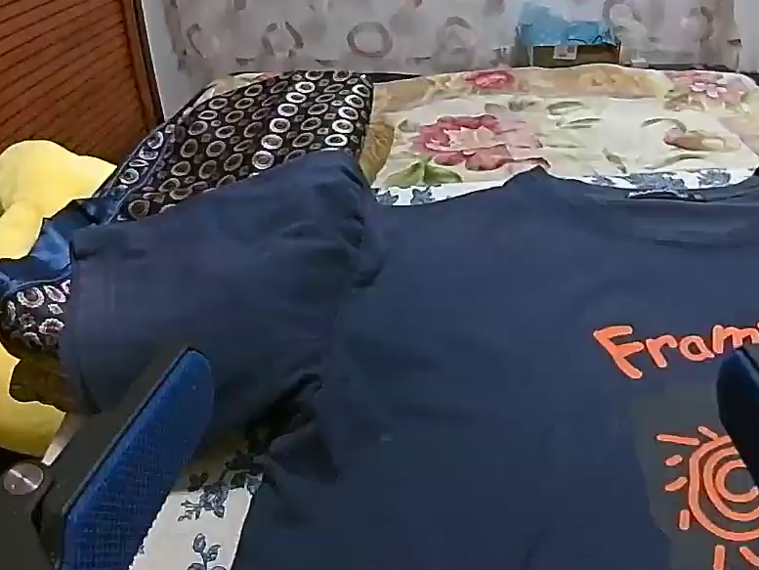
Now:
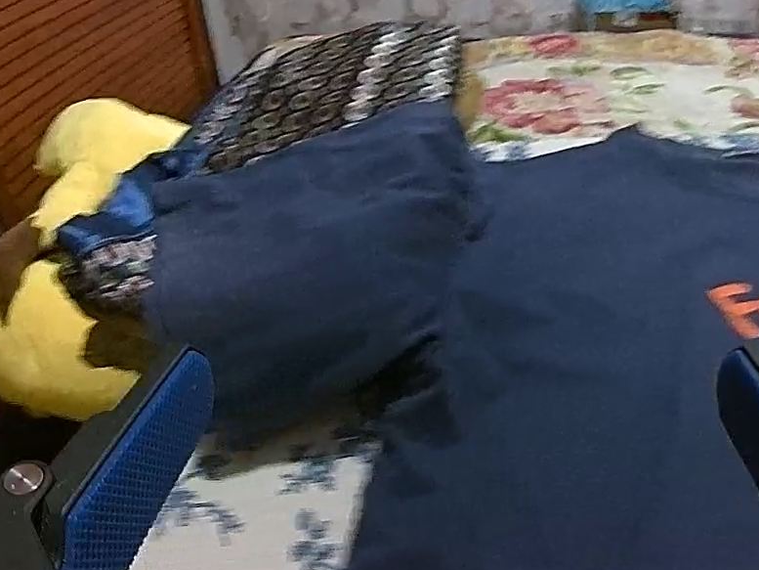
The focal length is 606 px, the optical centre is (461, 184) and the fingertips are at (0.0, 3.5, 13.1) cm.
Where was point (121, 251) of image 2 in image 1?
[39, 295]
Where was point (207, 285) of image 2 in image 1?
[118, 328]
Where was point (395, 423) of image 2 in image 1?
[275, 459]
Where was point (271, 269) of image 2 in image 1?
[174, 313]
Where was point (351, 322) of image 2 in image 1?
[241, 363]
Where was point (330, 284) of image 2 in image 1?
[221, 328]
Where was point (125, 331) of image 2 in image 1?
[46, 369]
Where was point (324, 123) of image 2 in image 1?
[233, 172]
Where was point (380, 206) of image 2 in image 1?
[274, 255]
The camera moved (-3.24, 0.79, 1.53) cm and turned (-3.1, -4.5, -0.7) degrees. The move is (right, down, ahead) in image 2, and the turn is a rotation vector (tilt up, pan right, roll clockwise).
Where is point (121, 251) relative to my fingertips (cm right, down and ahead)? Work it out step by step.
Same point in image 1: (39, 295)
Lens distortion: too large to triangulate
Depth by eye ≈ 25.5 cm
Right of the camera ≈ -16.2 cm
Down from the camera ≈ 3.2 cm
From the fingertips = (right, down, depth) - fingertips = (-16.2, 3.2, 25.5) - (0.0, 3.5, 13.1) = (-16.2, -0.3, 12.4) cm
Between the fingers? no
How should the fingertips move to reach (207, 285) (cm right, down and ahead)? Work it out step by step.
Same point in image 1: (118, 328)
Lens distortion: too large to triangulate
Depth by eye ≈ 23.9 cm
Right of the camera ≈ -10.8 cm
Down from the camera ≈ 4.3 cm
From the fingertips = (right, down, depth) - fingertips = (-10.8, 4.3, 23.9) - (0.0, 3.5, 13.1) = (-10.8, 0.8, 10.8) cm
Between the fingers? no
